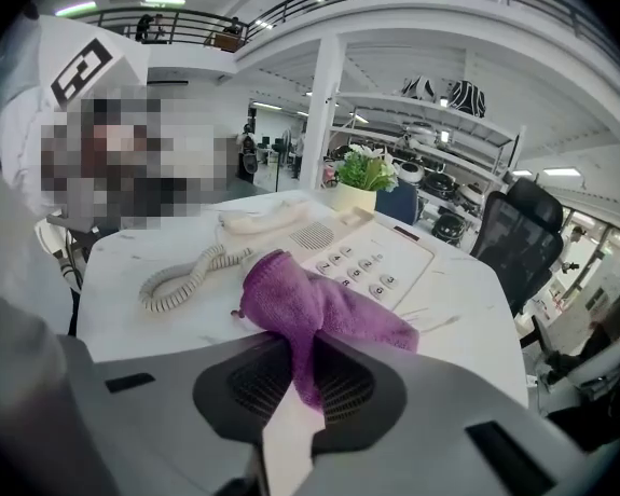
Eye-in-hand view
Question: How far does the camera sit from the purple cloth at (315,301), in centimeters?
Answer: 10.4

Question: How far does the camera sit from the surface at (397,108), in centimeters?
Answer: 141.5

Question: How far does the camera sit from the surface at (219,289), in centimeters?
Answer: 17.1

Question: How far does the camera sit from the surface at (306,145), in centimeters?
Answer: 189.0

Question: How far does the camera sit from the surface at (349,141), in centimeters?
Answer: 214.3

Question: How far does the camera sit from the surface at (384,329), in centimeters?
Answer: 10.9

